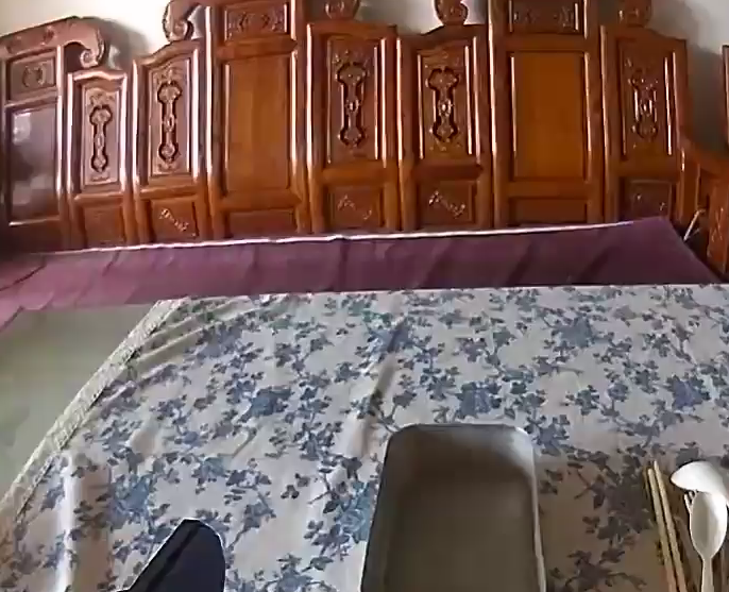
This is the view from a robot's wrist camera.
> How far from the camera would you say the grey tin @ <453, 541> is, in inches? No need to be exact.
Around 19 in.
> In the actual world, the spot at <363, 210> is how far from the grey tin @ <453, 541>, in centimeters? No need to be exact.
Close to 116 cm.
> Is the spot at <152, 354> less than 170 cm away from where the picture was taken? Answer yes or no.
yes
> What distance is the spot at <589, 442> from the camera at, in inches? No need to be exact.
I'd say 23 in.
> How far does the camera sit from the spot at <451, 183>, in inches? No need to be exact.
It's 60 in away.
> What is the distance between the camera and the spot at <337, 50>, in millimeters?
1516 mm, roughly.
